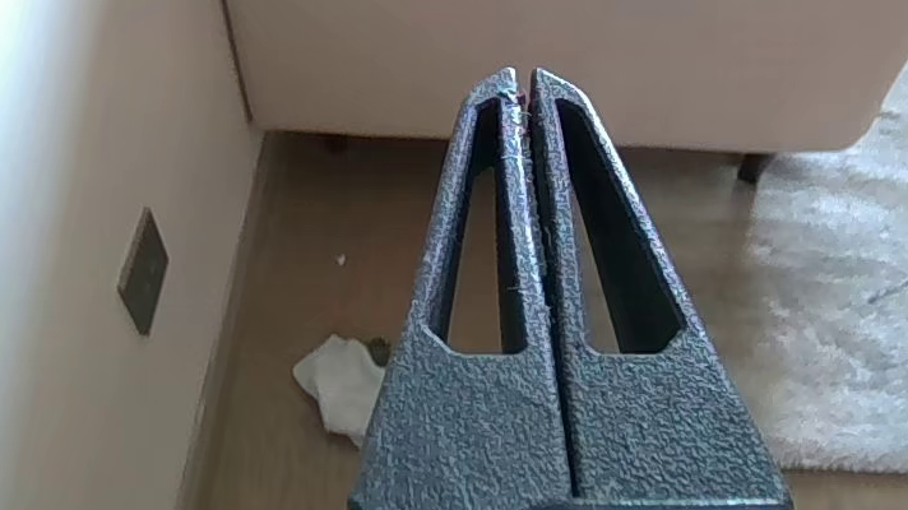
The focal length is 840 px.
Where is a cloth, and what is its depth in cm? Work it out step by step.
Pixel: (336, 380)
Opposite edges: (322, 423), (349, 338)
Size in pixels = sqrt((349 - 322)^2 + (423 - 338)^2) = 89 px
Physical size: about 11.2 cm
Depth = focal length * physical size / size in pixels = 840 * 11.2 / 89 = 105.7 cm
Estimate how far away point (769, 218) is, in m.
1.253
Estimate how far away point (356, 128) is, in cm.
112.8
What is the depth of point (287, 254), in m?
1.187
